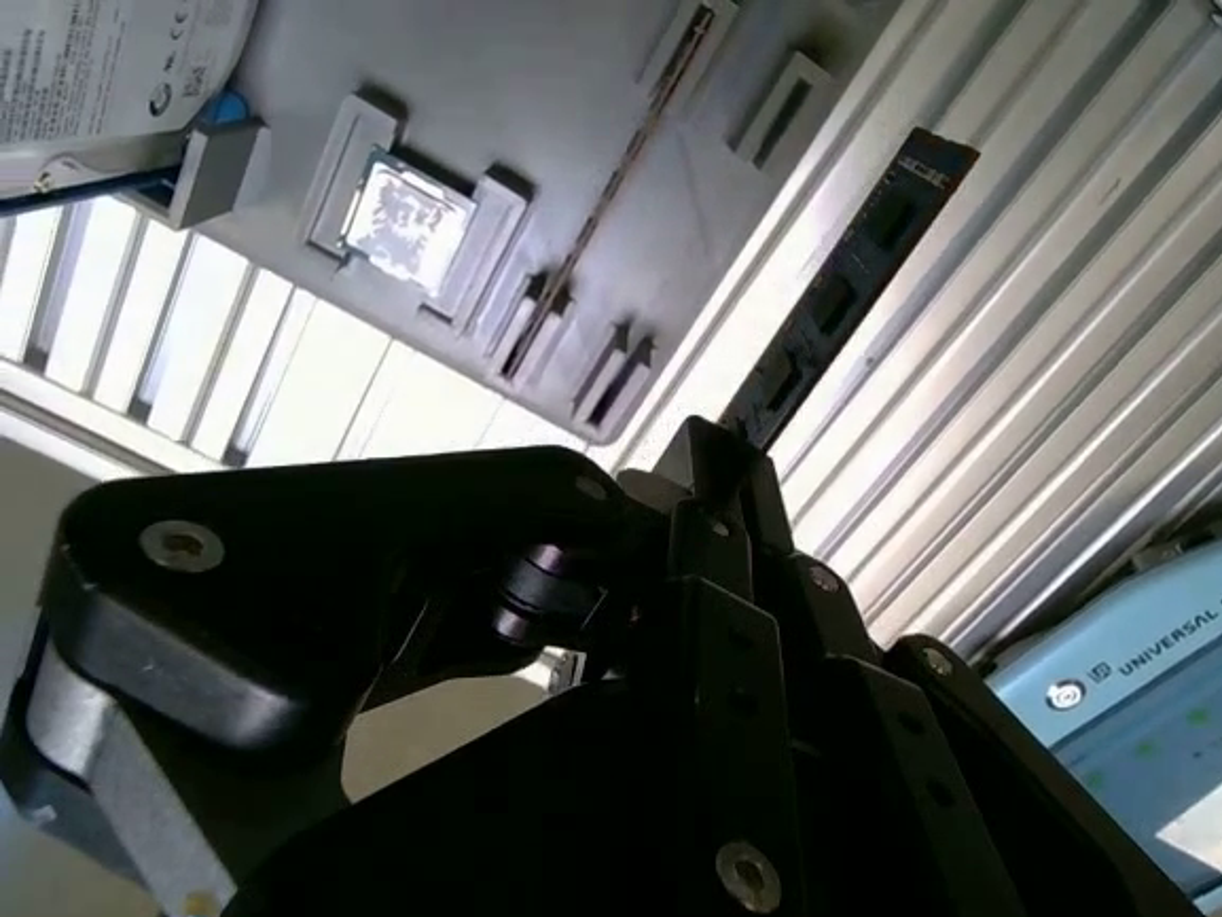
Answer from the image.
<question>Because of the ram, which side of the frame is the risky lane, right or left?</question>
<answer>right</answer>
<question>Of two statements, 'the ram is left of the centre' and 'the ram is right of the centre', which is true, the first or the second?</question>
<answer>the second</answer>
